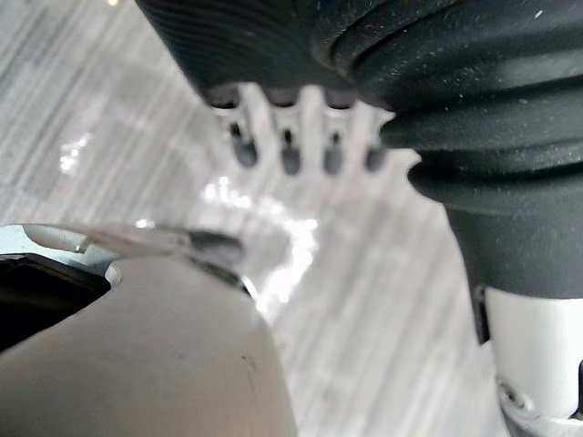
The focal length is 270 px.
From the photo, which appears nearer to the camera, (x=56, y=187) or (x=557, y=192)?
(x=557, y=192)

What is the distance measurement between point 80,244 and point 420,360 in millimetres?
721

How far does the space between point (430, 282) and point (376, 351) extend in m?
0.20

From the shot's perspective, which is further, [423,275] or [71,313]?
[423,275]

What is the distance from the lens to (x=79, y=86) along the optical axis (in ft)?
1.57

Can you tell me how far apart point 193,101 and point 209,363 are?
548 millimetres

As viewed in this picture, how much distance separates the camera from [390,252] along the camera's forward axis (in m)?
0.62

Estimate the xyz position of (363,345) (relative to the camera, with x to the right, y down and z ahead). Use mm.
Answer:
(141, 264, 613)

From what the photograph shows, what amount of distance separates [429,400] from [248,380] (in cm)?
74.7

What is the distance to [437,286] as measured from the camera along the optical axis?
0.65 meters

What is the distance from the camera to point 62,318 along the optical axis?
0.307 feet

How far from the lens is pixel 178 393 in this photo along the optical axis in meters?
0.06

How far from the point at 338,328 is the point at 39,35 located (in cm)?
77.5

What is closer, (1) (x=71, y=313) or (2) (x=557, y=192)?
(2) (x=557, y=192)

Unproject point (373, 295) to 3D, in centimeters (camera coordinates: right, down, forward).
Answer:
(16.2, 15.3, 61.5)

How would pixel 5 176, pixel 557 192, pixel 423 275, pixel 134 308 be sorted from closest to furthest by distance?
pixel 557 192, pixel 134 308, pixel 5 176, pixel 423 275

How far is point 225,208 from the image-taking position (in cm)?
53.8

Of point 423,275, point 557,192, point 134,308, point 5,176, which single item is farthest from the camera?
point 423,275

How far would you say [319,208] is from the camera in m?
0.58

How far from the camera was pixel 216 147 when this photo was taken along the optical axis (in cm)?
53.1

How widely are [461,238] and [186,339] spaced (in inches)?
3.16

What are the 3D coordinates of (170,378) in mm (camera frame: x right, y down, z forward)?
(-31, 36, 66)

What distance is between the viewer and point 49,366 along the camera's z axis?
71 mm
